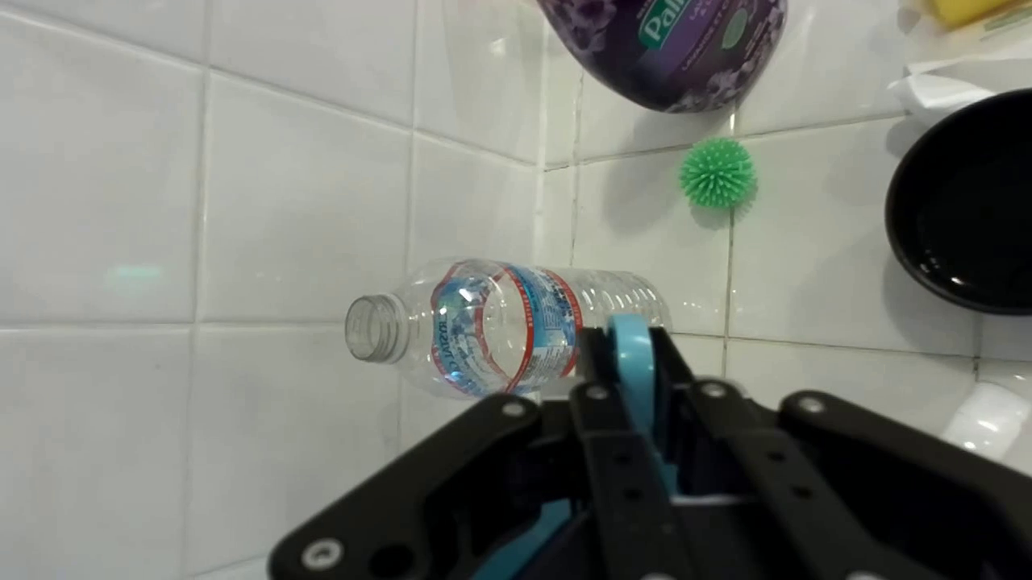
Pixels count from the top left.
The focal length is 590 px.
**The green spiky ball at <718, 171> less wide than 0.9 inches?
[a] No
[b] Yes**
[a] No

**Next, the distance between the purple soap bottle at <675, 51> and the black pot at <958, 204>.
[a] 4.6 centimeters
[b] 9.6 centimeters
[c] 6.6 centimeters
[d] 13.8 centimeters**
[d] 13.8 centimeters

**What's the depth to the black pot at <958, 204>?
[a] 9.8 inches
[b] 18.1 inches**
[a] 9.8 inches

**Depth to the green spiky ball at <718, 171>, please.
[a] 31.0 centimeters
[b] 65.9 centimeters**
[a] 31.0 centimeters

